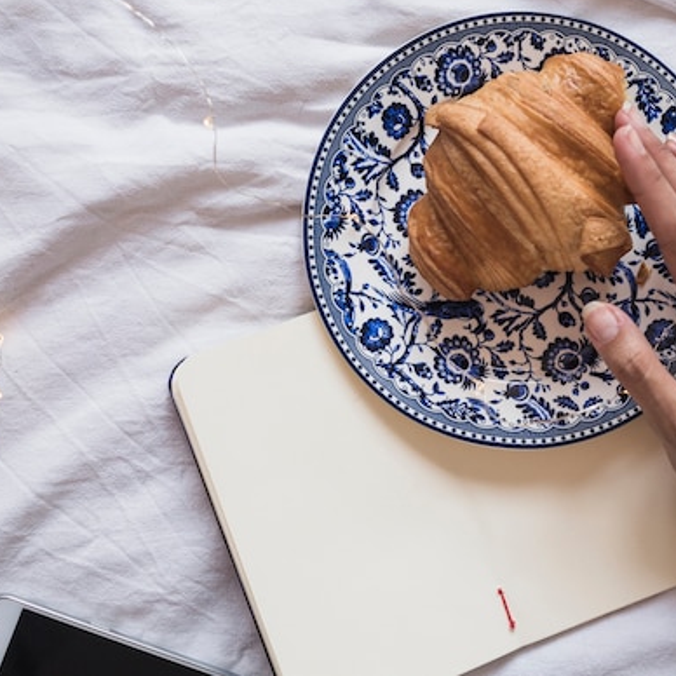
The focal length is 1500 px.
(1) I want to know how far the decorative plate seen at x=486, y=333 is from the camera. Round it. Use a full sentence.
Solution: Measured from the camera, the decorative plate seen at x=486, y=333 is 0.69 m away.
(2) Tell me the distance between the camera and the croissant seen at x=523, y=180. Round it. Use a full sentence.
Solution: Judging by eye, the croissant seen at x=523, y=180 is 0.63 m from the camera.
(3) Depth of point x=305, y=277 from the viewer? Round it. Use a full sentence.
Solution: Measured from the camera, point x=305, y=277 is 0.69 m away.
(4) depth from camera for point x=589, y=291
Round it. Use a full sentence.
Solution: Point x=589, y=291 has a depth from the camera of 0.69 m.
